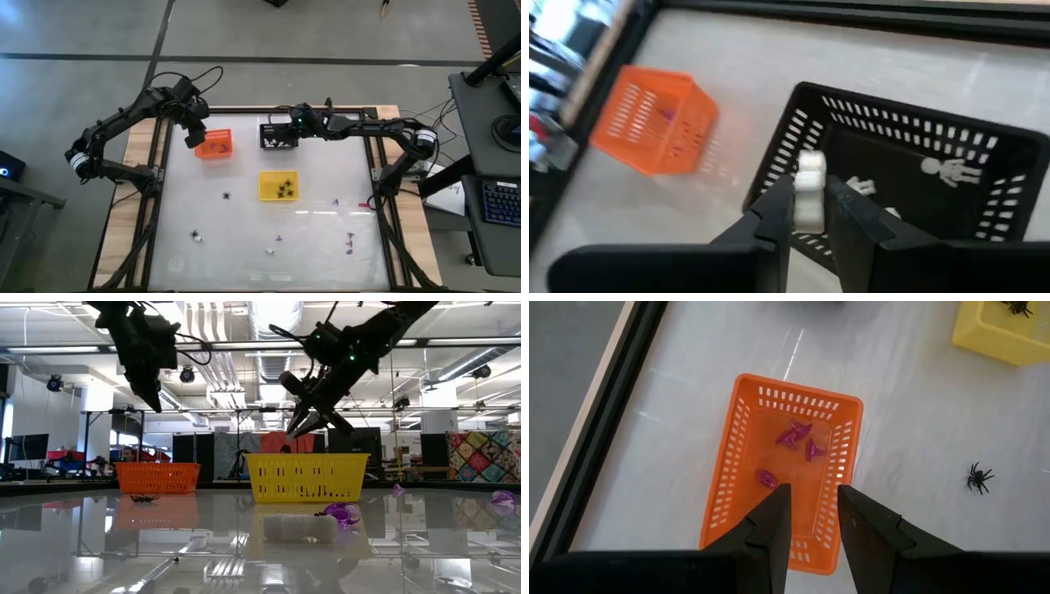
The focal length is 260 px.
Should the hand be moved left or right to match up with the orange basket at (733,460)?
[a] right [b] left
b
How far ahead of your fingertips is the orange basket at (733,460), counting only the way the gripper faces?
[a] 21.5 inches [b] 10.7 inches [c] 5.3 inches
c
